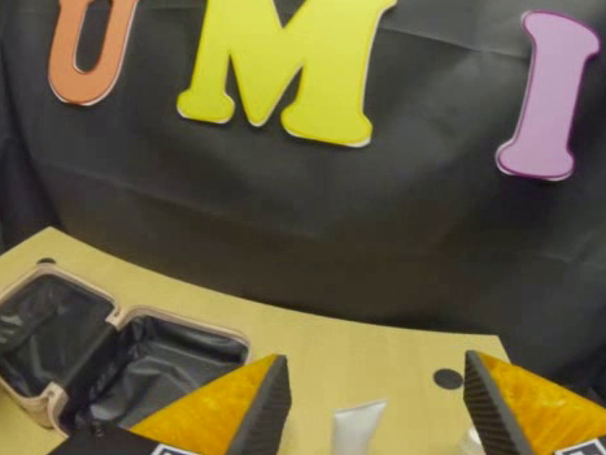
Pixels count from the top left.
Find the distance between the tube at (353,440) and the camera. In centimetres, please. 38.8 cm
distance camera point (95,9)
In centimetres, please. 65.9 cm
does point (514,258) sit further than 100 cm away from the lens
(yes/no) no
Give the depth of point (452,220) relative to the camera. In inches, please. 27.9 in
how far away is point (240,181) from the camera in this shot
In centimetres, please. 75.0 cm
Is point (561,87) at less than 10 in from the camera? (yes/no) no
